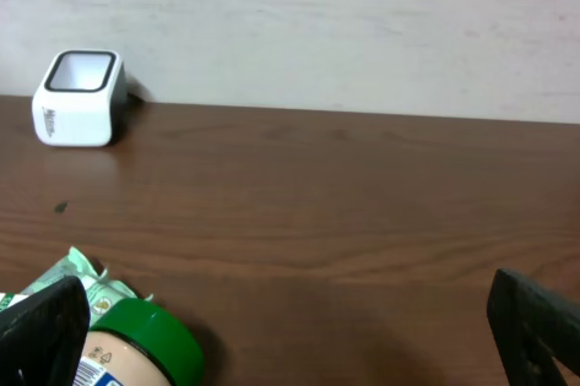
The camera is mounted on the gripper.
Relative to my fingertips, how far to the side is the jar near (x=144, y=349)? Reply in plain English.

The arm's lateral step to align the jaws with the jar near (x=144, y=349) is 6.8 centimetres left.

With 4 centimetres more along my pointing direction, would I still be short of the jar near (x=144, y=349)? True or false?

True.

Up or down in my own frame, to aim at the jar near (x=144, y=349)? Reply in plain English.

To face the jar near (x=144, y=349) head-on, the arm should shift in its camera frame down.

